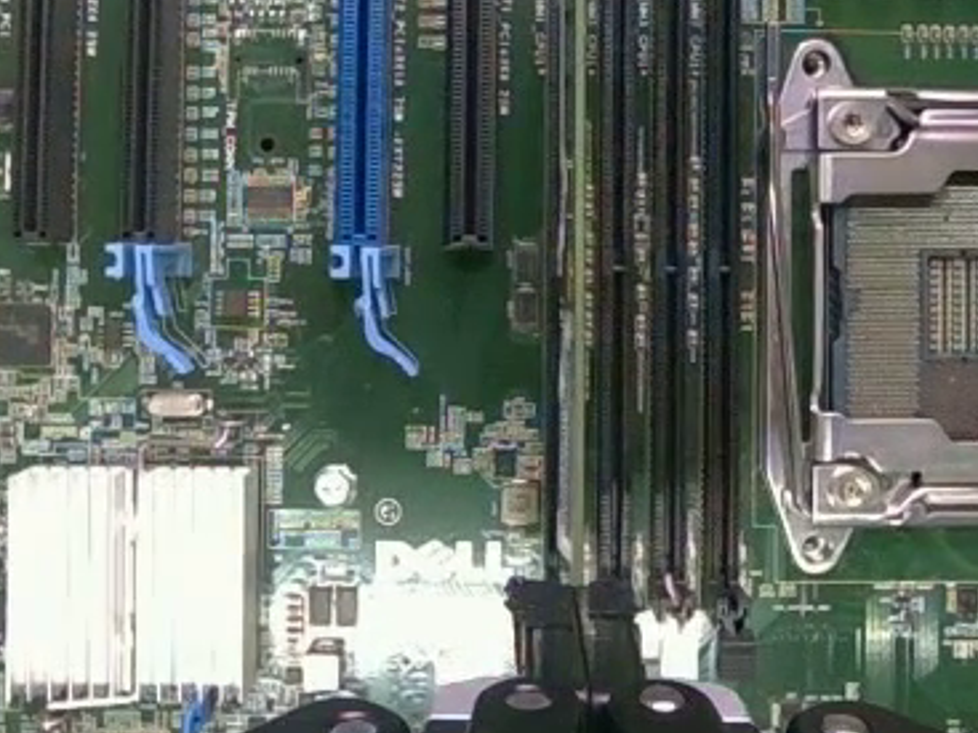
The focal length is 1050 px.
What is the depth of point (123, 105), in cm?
20.2
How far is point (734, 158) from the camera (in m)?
0.204
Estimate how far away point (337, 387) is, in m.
0.204
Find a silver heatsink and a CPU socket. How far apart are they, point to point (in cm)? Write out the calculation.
Silver heatsink: at (129, 574), depth ≈ 19.3 cm
CPU socket: at (971, 278), depth ≈ 20.4 cm
Offset in the image plane ≈ 16.9 cm
Depth offset = 20.4 − 19.3 = 1.1 cm
Total distance = √(offset in the image plane² + depth offset²) = √(16.9² + 1.1²) = 16.9 cm
